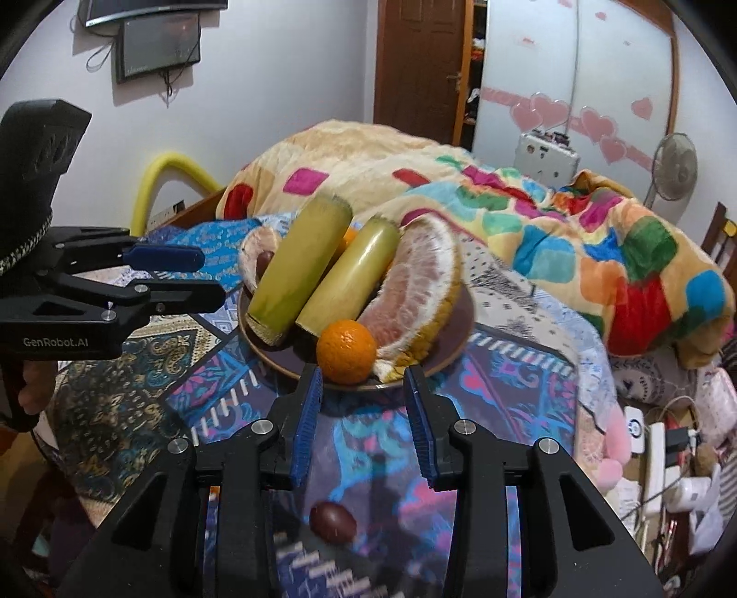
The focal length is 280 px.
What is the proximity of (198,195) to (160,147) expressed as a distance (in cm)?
35.5

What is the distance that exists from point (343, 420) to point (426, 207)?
1.190 feet

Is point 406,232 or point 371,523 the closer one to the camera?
point 371,523

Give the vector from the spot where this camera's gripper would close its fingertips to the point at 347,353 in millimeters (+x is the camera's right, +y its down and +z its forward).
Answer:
(-8, -10, 24)

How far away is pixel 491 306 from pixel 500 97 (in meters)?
1.891

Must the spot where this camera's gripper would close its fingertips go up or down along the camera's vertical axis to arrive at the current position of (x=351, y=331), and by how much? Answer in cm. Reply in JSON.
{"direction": "up", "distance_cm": 2.2}

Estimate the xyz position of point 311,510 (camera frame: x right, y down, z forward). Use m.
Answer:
(-0.025, 0.105, 0.117)

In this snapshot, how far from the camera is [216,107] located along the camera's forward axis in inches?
40.73

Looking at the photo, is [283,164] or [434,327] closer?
[434,327]

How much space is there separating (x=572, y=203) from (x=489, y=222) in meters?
0.564

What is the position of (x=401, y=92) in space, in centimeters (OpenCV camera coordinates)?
(38.1, -192.9, 202.8)

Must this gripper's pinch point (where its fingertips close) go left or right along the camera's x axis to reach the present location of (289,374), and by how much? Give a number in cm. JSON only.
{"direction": "left", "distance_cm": 4.4}

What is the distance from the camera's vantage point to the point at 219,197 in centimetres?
70.1

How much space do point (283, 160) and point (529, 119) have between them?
5.436 ft

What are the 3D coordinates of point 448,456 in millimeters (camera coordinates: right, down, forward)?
(24, 41, 68)

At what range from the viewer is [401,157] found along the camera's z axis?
68.2cm

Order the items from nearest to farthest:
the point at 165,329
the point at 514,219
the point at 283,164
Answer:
the point at 165,329
the point at 514,219
the point at 283,164

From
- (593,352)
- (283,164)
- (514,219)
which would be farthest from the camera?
(283,164)

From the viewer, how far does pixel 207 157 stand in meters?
1.146

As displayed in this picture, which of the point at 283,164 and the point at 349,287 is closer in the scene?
the point at 349,287

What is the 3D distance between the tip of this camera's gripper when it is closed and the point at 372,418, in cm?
5.3

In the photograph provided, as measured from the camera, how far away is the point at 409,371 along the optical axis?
0.365 ft

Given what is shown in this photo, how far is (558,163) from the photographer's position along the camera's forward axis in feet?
3.633

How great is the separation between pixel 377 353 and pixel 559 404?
0.148m

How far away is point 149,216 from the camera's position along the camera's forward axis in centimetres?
98.7

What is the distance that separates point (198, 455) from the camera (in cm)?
6.5

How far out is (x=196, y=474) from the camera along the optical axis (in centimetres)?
5.9
